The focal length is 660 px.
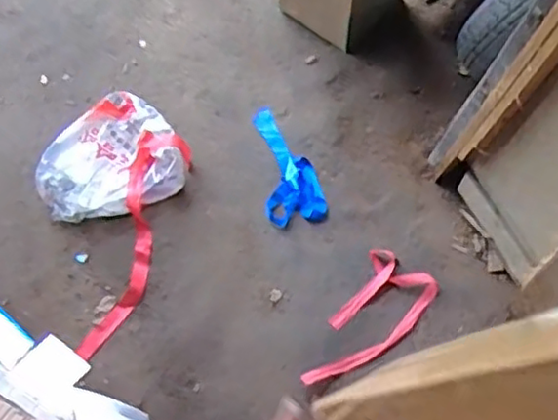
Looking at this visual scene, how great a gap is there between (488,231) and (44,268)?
2.958 ft

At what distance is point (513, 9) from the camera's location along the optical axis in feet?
3.932

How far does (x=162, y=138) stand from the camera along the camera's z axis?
1354 millimetres

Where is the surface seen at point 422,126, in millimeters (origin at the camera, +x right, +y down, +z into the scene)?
(329, -192, 1509)

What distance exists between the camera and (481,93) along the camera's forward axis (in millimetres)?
1102

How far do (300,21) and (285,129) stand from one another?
28.3 centimetres

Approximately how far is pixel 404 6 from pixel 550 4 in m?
0.783

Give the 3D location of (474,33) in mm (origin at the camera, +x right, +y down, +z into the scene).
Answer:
(384, -346, 1282)

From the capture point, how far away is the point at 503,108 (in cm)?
105.3

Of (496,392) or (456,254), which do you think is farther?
(456,254)

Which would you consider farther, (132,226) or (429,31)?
(429,31)

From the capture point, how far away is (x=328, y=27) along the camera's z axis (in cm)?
154.5

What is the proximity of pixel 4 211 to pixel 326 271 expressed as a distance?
677mm

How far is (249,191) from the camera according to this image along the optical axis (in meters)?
1.404

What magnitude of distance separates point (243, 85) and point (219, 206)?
0.329m

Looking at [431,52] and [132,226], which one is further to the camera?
[431,52]

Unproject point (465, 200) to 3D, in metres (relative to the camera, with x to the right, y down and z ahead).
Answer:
(0.381, -0.020, 1.352)

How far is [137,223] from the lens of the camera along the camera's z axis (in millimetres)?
1368

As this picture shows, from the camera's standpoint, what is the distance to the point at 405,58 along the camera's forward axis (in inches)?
62.37

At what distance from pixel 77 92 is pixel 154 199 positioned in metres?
0.425

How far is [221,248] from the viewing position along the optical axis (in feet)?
4.506

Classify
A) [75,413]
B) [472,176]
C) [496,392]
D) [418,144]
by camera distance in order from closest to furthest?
[496,392] → [75,413] → [472,176] → [418,144]

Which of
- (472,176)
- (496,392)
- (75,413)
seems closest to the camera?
(496,392)
